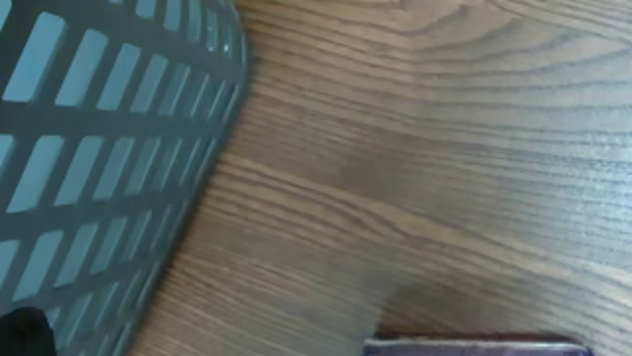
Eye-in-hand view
Let me know whether the spot at pixel (475, 2) is farther from the camera than 700 millimetres. True or false?
false
Let me know whether the spot at pixel (593, 185) is farther from the camera than 180 millimetres. True or false?
true
How far away from the viewer does the spot at pixel (599, 156) sit? Roughly is fine. Say it as you would aloud.
three hundred thirty-four millimetres
What is the true 3D distance from the spot at pixel (258, 242) to the spot at pixel (252, 235)? Roughly is fine. Say it as you would aloud.
six millimetres
Depth comparison between the spot at pixel (18, 219) and the spot at pixel (258, 242): which is farther?
the spot at pixel (258, 242)
I'm wondering how far the spot at pixel (593, 185) is from the spot at pixel (475, 2). Roughly is fine. Say it as you would aloud.
one hundred twenty-one millimetres
Depth reading at the spot at pixel (288, 183)? Roughly is fine. Say it as you would aloud.
three hundred eighty-four millimetres
